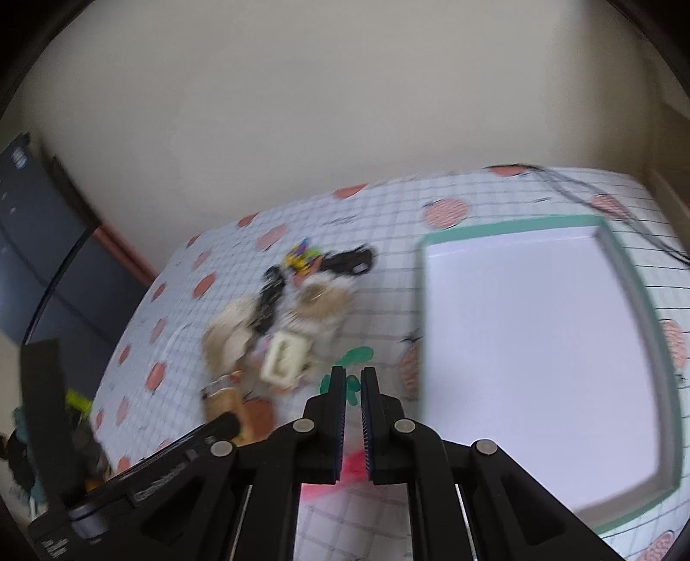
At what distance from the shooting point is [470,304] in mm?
231

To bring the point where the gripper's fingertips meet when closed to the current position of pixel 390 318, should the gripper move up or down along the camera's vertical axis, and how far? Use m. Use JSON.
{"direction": "up", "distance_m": 0.023}

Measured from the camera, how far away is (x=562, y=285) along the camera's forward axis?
0.643ft

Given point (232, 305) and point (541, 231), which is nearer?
point (541, 231)

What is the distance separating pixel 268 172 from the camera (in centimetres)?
53.5

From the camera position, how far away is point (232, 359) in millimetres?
271

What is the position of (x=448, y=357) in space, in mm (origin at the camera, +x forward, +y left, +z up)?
(212, -84, -44)

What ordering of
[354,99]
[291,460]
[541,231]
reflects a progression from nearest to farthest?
[291,460] → [541,231] → [354,99]

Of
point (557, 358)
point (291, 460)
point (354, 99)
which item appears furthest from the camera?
point (354, 99)

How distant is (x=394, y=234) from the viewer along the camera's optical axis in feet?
1.115

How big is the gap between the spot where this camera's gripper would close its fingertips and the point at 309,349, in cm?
14.0

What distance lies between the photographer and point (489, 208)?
297 mm

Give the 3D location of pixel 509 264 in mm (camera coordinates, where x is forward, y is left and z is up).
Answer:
(235, -164, 41)

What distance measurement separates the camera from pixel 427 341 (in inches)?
9.03

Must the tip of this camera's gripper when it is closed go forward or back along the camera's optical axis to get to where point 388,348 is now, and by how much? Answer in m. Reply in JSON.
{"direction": "forward", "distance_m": 0.116}

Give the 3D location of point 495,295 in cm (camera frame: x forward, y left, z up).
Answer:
(22.5, -13.8, 0.9)

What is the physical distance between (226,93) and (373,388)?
2.076ft

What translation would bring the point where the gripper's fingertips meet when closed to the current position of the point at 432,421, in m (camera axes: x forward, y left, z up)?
(0.057, -0.063, -0.055)

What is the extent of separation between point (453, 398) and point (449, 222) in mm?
220

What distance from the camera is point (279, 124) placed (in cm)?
43.0

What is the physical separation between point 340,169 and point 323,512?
53.0 cm

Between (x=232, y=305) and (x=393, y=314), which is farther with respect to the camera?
(x=232, y=305)

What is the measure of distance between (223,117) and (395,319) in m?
0.579

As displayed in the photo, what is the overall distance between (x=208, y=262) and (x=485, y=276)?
569 mm

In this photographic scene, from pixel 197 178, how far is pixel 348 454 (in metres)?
0.785

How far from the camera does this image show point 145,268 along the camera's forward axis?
1.320 m
